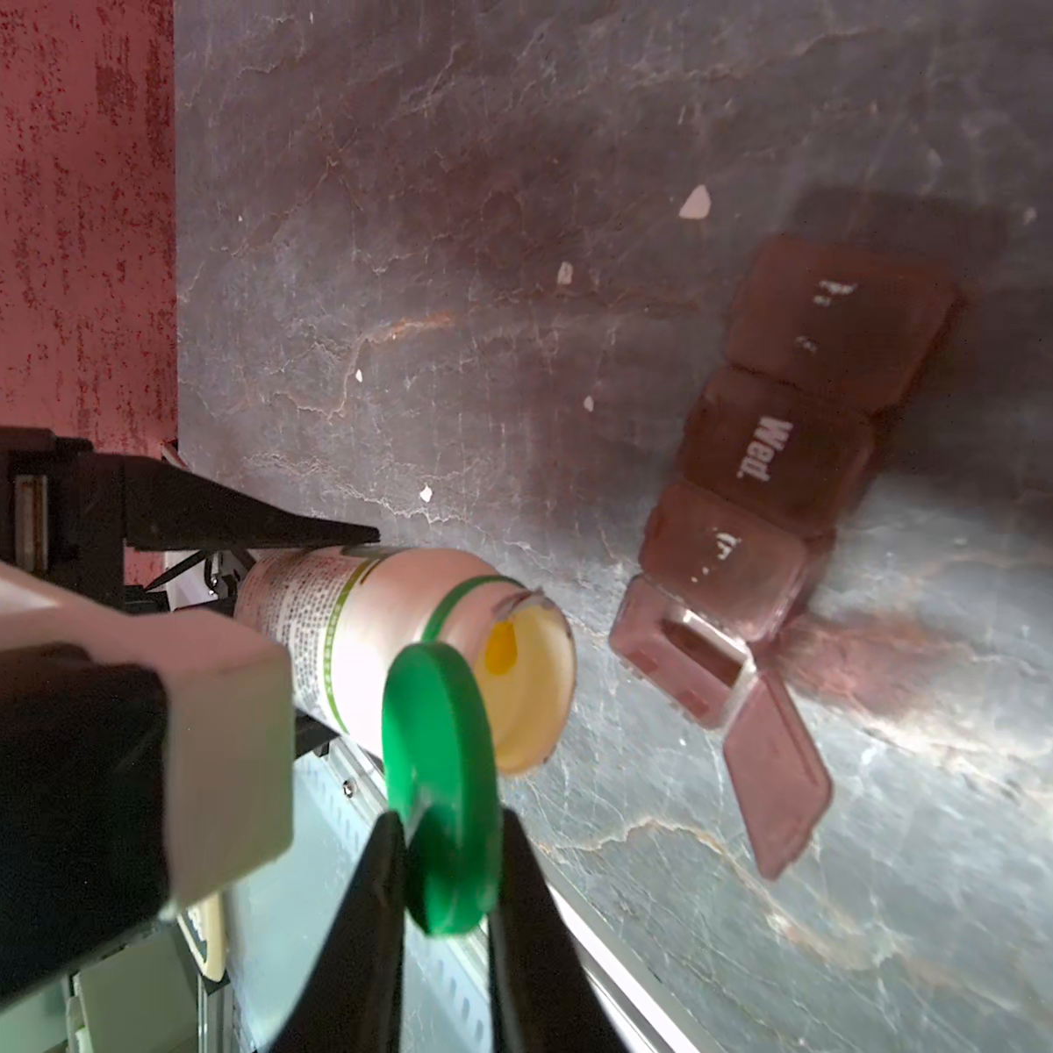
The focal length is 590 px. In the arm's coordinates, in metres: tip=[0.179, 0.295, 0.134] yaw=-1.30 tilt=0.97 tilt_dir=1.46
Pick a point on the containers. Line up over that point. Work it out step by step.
Containers: at (783, 457)
Going straight down, the gripper lands at: (738, 684)
Offset right in the picture: about 0.007 m
Offset up in the picture: about 0.054 m
Picture right, in the arm's axes = (cos(yaw), sin(yaw)) = (cos(-1.30), sin(-1.30)) = (0.267, -0.964)
Picture up, in the arm's axes = (-sin(yaw), cos(yaw)) = (0.964, 0.267)
Move = offset right * picture right + offset up * picture up = 0.007 * (0.267, -0.964) + 0.054 * (0.964, 0.267) = (0.054, 0.008) m
Target = tip + move = (0.179, 0.295) + (0.054, 0.008) = (0.233, 0.303) m
Distance to move = sqrt(0.054^2 + 0.008^2) = 0.055 m
Lined up before moving (within 0.02 m)? 0.055 >= 0.02, so no
